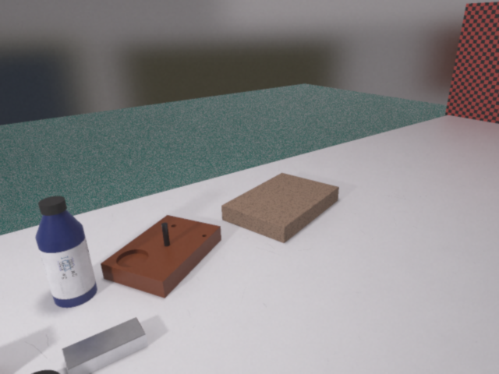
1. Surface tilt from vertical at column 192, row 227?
About 90 degrees
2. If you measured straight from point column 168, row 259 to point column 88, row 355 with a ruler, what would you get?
About 173 mm
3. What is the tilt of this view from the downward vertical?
About 66 degrees
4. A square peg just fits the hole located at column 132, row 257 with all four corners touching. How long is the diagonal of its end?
About 47 mm
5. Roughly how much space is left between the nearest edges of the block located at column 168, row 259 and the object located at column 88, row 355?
About 58 mm
